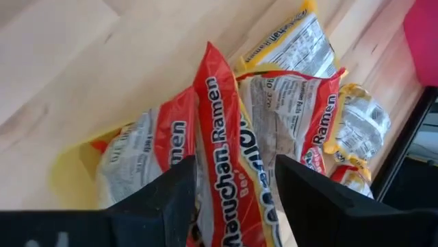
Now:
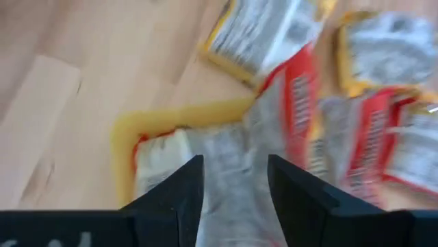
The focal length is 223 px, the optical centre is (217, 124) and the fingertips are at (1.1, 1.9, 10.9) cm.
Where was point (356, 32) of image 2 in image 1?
[353, 106]
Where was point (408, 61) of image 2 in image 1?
[369, 143]
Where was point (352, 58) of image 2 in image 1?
[341, 125]
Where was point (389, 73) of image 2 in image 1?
[356, 145]
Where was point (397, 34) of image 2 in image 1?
[373, 122]
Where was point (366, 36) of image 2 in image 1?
[357, 113]
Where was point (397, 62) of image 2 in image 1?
[364, 141]
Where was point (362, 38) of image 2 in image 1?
[354, 112]
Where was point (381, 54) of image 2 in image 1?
[359, 131]
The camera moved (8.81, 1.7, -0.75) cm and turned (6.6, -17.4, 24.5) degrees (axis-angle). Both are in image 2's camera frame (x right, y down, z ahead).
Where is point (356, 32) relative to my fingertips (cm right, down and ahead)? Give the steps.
In image 1: (353, 106)
Lens distortion: small
Corrected for the turn = (353, 106) rotated by (-6.6, 17.4, -24.5) degrees = (443, 44)
Disparity in x = 443 - 356 = 87 px
Pixels from centre = 443 - 217 = 226 px
Depth = (focal length * move right - pixels from centre * move ahead) / disparity = (223 * 8.81 - 226 * (-0.75)) / 87 = (1964.63 - (-169.5)) / 87 = 2134.13 / 87 = 24.5 cm
Right of the camera: about 15.6 cm
Down from the camera: about -10.3 cm
From the fingertips = (right, down, depth) - fingertips = (15.6, -10.3, 24.5) - (1.1, 1.9, 10.9) = (14.5, -12.2, 13.6) cm
Between the fingers? no
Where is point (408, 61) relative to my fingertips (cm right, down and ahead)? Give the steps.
In image 1: (369, 143)
Lens distortion: small
Corrected for the turn = (369, 143) rotated by (-6.6, 17.4, -24.5) degrees = (494, 75)
Disparity in x = 494 - 408 = 86 px
Pixels from centre = 494 - 217 = 277 px
Depth = (focal length * move right - pixels from centre * move ahead) / disparity = (223 * 8.81 - 277 * (-0.75)) / 86 = (1964.63 - (-207.75)) / 86 = 2172.38 / 86 = 25.3 cm
Right of the camera: about 22.1 cm
Down from the camera: about -7.3 cm
From the fingertips = (right, down, depth) - fingertips = (22.1, -7.3, 25.3) - (1.1, 1.9, 10.9) = (21.0, -9.2, 14.4) cm
Between the fingers? no
